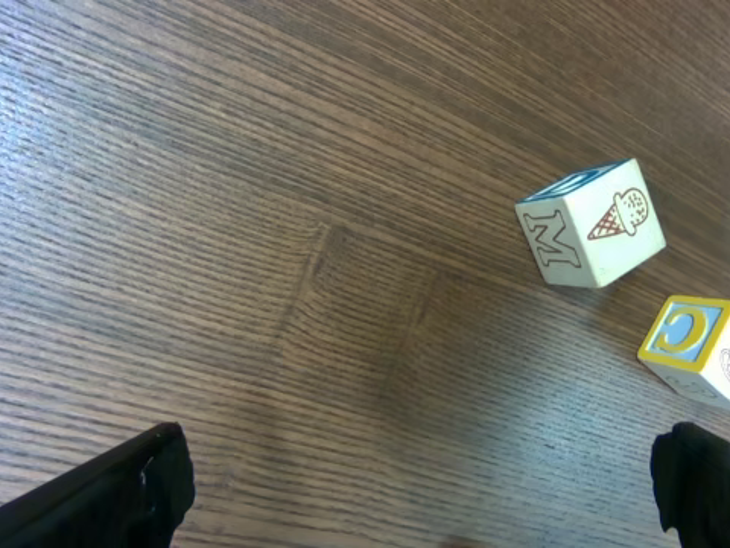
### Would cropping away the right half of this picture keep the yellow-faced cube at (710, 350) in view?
no

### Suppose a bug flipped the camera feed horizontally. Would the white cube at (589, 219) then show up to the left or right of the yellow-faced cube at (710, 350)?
right

